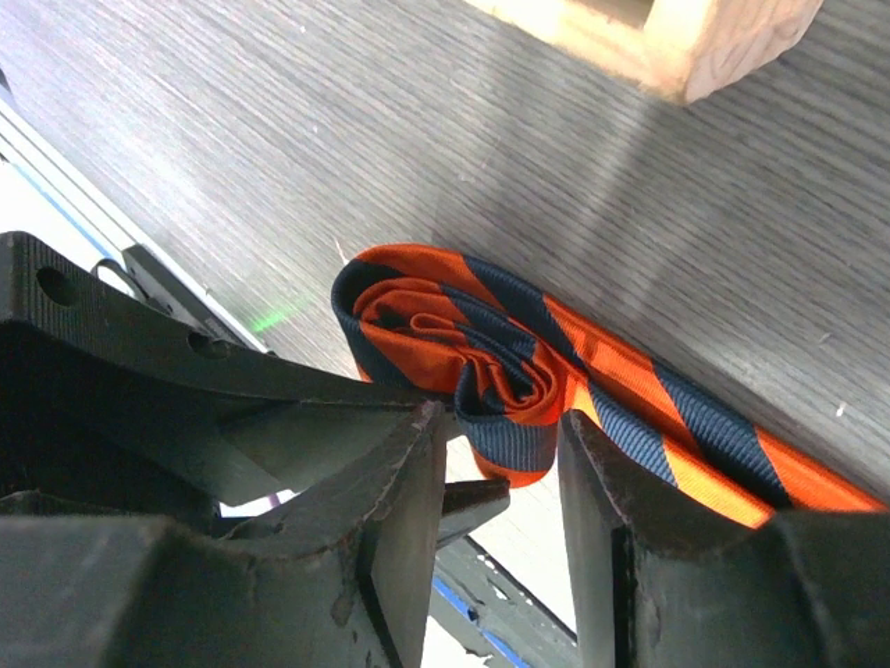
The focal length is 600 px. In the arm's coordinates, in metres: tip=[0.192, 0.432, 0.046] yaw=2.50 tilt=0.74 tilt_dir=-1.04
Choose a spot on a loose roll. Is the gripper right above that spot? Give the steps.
Loose roll: pixel (458, 341)
Where the gripper would land: (550, 374)
Gap right in the image ≈ -0.027 m
Gap up in the image ≈ 0.004 m
Image right, in the arm's axes = (cos(yaw), sin(yaw)) = (cos(2.50), sin(2.50)) = (-0.801, 0.598)
Image up, in the arm's axes = (-sin(yaw), cos(yaw)) = (-0.598, -0.801)
Move = gap right · image right + gap up · image up = -0.027 · (-0.801, 0.598) + 0.004 · (-0.598, -0.801) = (0.019, -0.019) m
New position = tip + move = (0.192, 0.432) + (0.019, -0.019) = (0.211, 0.413) m
Distance to move = √(0.019² + (-0.019)²) = 0.027 m
Lined up (within 0.02 m)? 0.027 ≥ 0.02, so no
